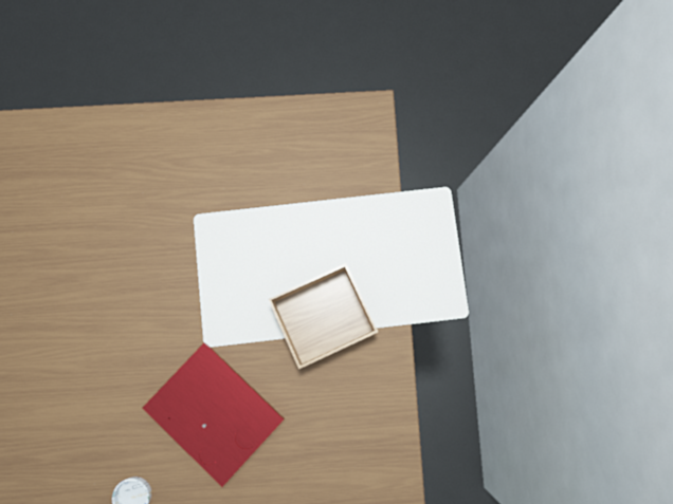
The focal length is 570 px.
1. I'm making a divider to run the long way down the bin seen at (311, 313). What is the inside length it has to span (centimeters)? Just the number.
14.9
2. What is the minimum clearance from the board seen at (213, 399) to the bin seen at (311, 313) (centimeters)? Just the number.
9.2
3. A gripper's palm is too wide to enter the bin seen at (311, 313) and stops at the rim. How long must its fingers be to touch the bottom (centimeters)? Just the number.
7.6
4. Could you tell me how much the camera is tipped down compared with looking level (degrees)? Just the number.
82
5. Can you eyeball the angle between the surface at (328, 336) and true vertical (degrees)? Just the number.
90
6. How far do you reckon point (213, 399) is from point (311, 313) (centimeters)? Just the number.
24.6
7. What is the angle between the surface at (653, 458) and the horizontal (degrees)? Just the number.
90
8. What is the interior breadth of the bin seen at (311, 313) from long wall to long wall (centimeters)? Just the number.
13.0
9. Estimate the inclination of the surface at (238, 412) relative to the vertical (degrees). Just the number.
90
